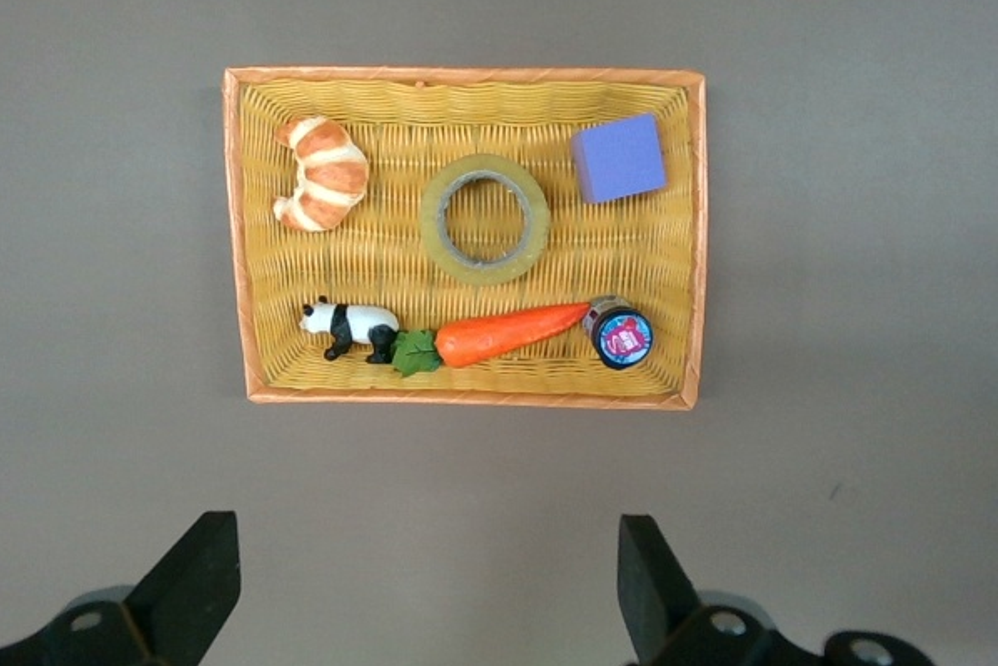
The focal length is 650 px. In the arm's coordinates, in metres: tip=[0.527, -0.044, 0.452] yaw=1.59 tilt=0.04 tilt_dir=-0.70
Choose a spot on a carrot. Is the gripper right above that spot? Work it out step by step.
Carrot: at (466, 343)
Where the gripper would land: (471, 320)
Offset right in the image: about -0.004 m
Offset up in the image: about -0.019 m
Image right, in the arm's axes = (cos(yaw), sin(yaw)) = (cos(1.59), sin(1.59)) = (-0.019, 1.000)
Image up, in the arm's axes = (-sin(yaw), cos(yaw)) = (-1.000, -0.019)
Move = offset right * image right + offset up * image up = -0.004 * (-0.019, 1.000) + (-0.019) * (-1.000, -0.019) = (0.019, -0.004) m
Goal = tip + move = (0.527, -0.044) + (0.019, -0.004) = (0.546, -0.048) m
Distance to move = sqrt(0.019^2 + (-0.004)^2) = 0.019 m
Lined up (within 0.02 m)? 0.019 < 0.02, so yes
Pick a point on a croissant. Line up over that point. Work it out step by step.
Croissant: at (332, 167)
Where the gripper would land: (471, 320)
Offset right in the image: about -0.112 m
Offset up in the image: about 0.137 m
Image right, in the arm's axes = (cos(yaw), sin(yaw)) = (cos(1.59), sin(1.59)) = (-0.019, 1.000)
Image up, in the arm's axes = (-sin(yaw), cos(yaw)) = (-1.000, -0.019)
Move = offset right * image right + offset up * image up = -0.112 * (-0.019, 1.000) + 0.137 * (-1.000, -0.019) = (-0.135, -0.115) m
Goal = tip + move = (0.527, -0.044) + (-0.135, -0.115) = (0.392, -0.159) m
Distance to move = sqrt((-0.135)^2 + (-0.115)^2) = 0.177 m
Lined up already (within 0.02 m)? 0.177 >= 0.02, so no
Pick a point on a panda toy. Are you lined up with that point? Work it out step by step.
Panda toy: at (372, 326)
Where the gripper would land: (471, 320)
Offset right in the image: about -0.088 m
Offset up in the image: about -0.001 m
Image right, in the arm's axes = (cos(yaw), sin(yaw)) = (cos(1.59), sin(1.59)) = (-0.019, 1.000)
Image up, in the arm's axes = (-sin(yaw), cos(yaw)) = (-1.000, -0.019)
Move = offset right * image right + offset up * image up = -0.088 * (-0.019, 1.000) + (-0.001) * (-1.000, -0.019) = (0.003, -0.088) m
Goal = tip + move = (0.527, -0.044) + (0.003, -0.088) = (0.530, -0.132) m
Distance to move = sqrt(0.003^2 + (-0.088)^2) = 0.088 m
Lined up (within 0.02 m)? 0.088 >= 0.02, so no
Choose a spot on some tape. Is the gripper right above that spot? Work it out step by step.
Tape: at (476, 167)
Where the gripper would land: (471, 320)
Offset right in the image: about 0.009 m
Offset up in the image: about 0.134 m
Image right, in the arm's axes = (cos(yaw), sin(yaw)) = (cos(1.59), sin(1.59)) = (-0.019, 1.000)
Image up, in the arm's axes = (-sin(yaw), cos(yaw)) = (-1.000, -0.019)
Move = offset right * image right + offset up * image up = 0.009 * (-0.019, 1.000) + 0.134 * (-1.000, -0.019) = (-0.134, 0.006) m
Goal = tip + move = (0.527, -0.044) + (-0.134, 0.006) = (0.393, -0.038) m
Distance to move = sqrt((-0.134)^2 + 0.006^2) = 0.134 m
Lined up (within 0.02 m)? 0.134 >= 0.02, so no
